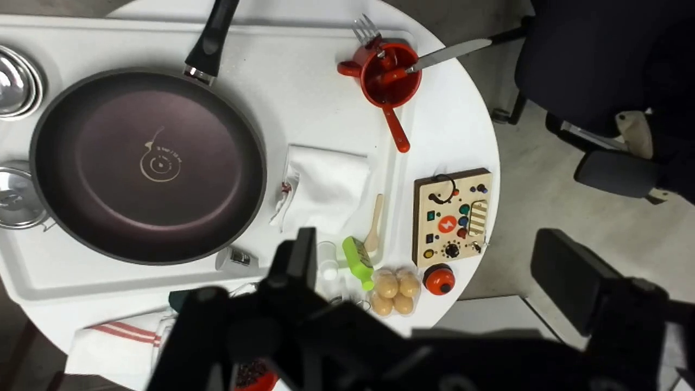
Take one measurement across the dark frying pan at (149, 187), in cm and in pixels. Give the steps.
Physical span ~ 30.4 cm
Edges: (121, 69), (225, 245)
Span in the image = sqrt((225 - 121)**2 + (245 - 69)**2) = 204 px
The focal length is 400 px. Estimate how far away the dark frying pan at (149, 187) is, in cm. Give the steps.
Depth = focal length * physical span / span in the image = 400 * 30.4 / 204 = 59.6 cm
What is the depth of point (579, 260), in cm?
13.2
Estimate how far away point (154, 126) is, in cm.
59.0
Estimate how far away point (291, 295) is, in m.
0.111
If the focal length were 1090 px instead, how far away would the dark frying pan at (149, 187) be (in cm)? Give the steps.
Depth = focal length * physical span / span in the image = 1090 * 30.4 / 204 = 162.4 cm
